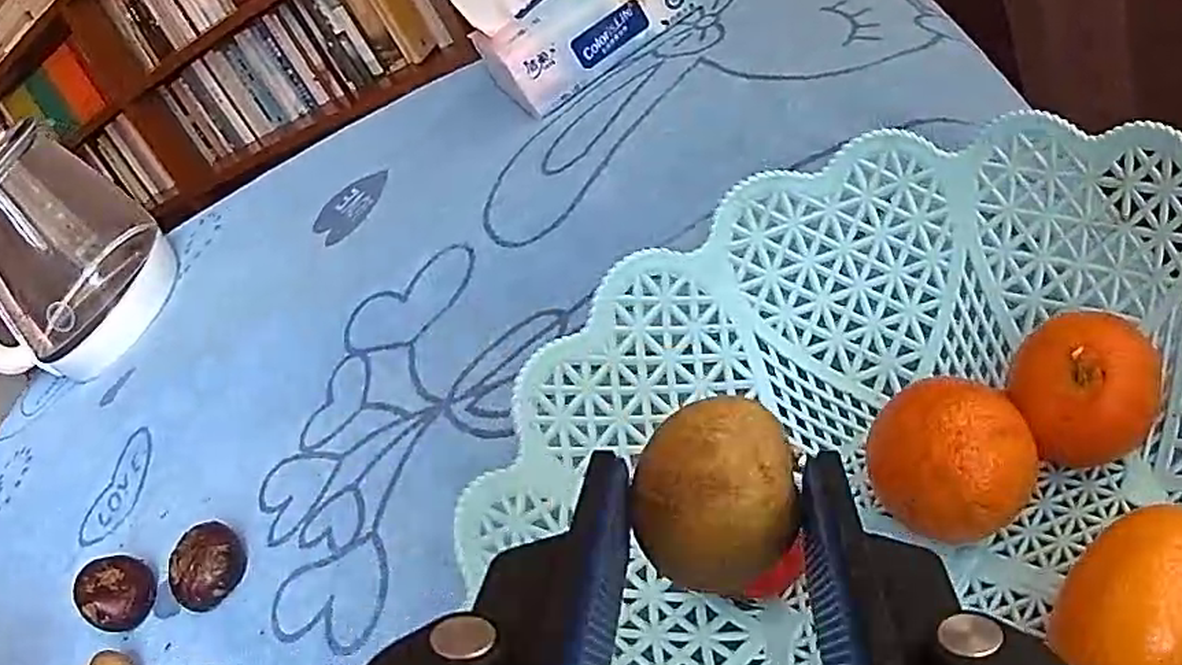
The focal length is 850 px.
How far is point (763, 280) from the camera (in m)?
0.241
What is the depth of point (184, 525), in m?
0.333
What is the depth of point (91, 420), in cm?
45.6
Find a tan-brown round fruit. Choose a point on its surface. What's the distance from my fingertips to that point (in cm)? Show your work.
Where the fingertips would meet: pixel (715, 500), depth ≈ 12.9 cm
Tan-brown round fruit: pixel (713, 473), depth ≈ 11.2 cm
Forward = object depth − fingertip depth = 11.2 − 12.9 = -1.7 cm
Right of the fingertips ≈ 0.0 cm
Down from the fingertips ≈ -0.8 cm
Total distance = √(forward² + right² + down²) = √((-1.7)² + 0.0² + (-0.8)²) = 1.9 cm
